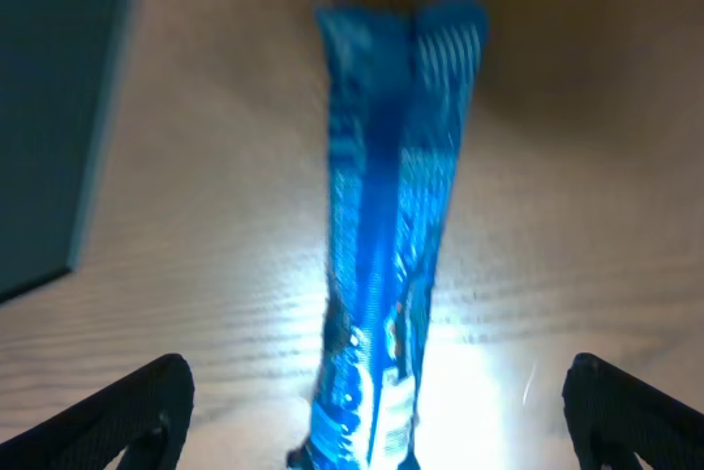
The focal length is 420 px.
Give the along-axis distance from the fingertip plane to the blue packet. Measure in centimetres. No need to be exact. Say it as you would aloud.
seven centimetres
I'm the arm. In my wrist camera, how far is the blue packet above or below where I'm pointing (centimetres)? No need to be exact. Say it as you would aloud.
up seven centimetres
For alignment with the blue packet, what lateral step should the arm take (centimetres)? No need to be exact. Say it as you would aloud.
right one centimetre
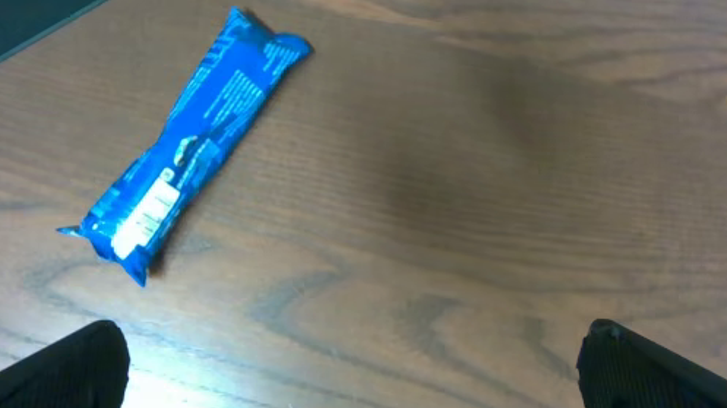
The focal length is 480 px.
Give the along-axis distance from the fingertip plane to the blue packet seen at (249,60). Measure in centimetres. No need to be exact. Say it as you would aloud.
twenty-two centimetres
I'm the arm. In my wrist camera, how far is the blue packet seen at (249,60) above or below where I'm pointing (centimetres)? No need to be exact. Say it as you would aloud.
up two centimetres
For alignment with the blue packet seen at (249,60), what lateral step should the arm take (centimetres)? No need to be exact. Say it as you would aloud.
left six centimetres
